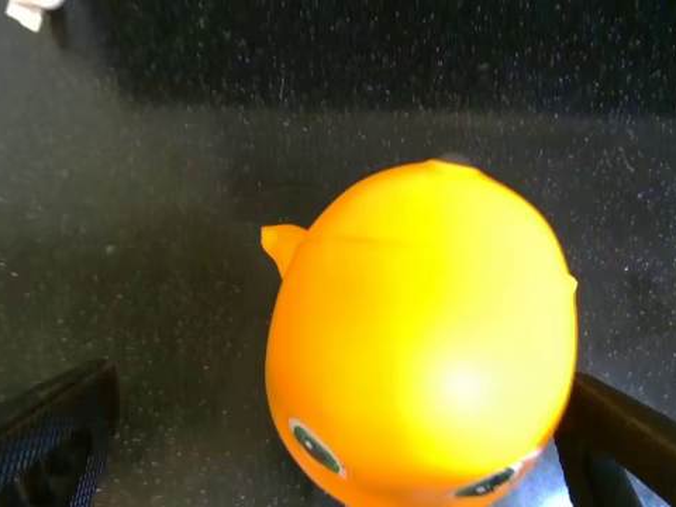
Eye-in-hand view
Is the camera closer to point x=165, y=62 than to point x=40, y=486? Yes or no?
no

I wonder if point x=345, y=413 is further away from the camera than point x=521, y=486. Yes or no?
no

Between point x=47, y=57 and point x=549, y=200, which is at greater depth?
point x=47, y=57

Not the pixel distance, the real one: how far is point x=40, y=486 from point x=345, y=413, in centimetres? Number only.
5.2

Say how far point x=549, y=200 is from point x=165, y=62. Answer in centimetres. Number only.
21.7

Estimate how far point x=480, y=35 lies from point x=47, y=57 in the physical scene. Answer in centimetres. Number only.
25.0

